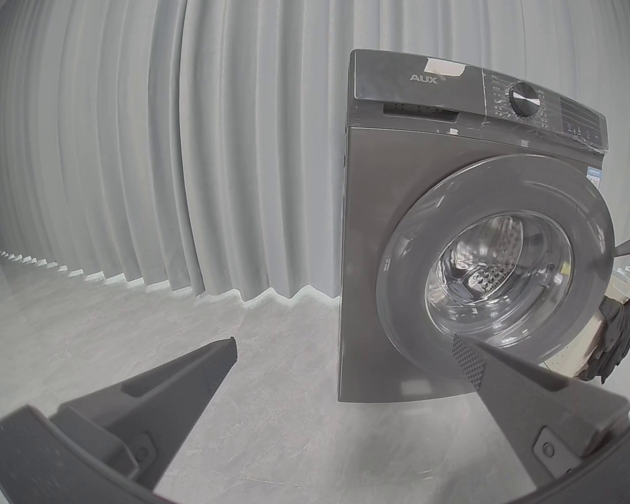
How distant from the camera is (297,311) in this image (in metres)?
1.03

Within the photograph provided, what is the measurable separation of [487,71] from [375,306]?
0.47 m

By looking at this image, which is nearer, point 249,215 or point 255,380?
point 255,380

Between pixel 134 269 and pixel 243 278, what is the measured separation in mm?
695

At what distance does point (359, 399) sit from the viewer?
0.60 metres

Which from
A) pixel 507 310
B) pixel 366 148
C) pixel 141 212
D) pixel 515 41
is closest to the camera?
pixel 366 148

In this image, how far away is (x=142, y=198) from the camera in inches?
37.10

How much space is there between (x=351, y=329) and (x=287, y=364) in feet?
1.36

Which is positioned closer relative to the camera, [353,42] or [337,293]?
[353,42]

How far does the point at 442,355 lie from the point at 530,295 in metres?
0.25

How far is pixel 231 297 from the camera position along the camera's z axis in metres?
1.11

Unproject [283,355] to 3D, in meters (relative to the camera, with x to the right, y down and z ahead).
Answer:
(-0.116, 0.375, 0.807)

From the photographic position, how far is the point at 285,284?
106.0cm

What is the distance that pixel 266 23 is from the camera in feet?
1.94

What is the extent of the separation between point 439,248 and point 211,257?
95.6cm

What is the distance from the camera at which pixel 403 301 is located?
402mm

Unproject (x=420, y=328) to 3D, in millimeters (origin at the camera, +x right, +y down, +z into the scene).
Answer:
(208, 159, 428)

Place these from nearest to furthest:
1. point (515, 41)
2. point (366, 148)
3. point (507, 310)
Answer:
point (366, 148), point (507, 310), point (515, 41)

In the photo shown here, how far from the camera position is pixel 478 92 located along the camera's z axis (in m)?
0.25

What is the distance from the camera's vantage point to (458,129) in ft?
0.93

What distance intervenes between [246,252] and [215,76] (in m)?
0.73

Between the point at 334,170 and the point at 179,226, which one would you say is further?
the point at 179,226

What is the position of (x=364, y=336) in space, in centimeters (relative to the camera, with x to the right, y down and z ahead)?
(10.4, 18.5, 48.1)
